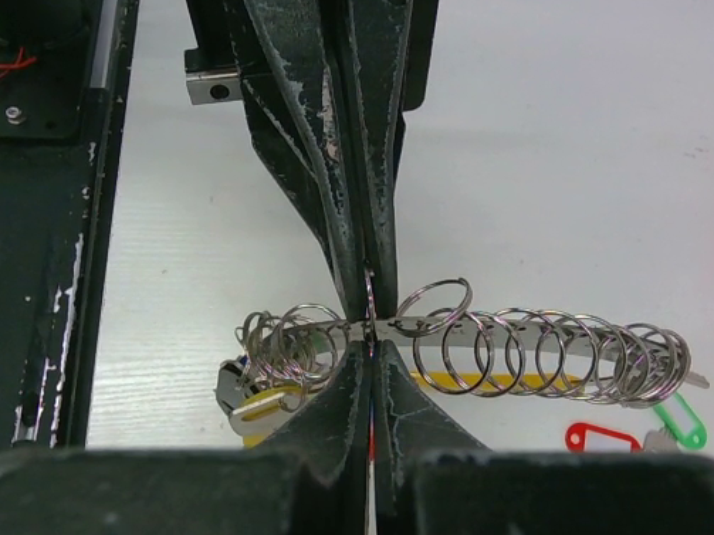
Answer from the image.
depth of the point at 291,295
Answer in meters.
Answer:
~0.340 m
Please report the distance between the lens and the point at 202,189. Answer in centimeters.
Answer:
~36.6 cm
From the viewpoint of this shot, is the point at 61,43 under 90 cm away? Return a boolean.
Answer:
true
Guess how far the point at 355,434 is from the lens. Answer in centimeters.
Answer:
~8.3 cm
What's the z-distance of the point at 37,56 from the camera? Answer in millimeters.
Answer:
~380 mm
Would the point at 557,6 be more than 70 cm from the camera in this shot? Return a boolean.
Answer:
false
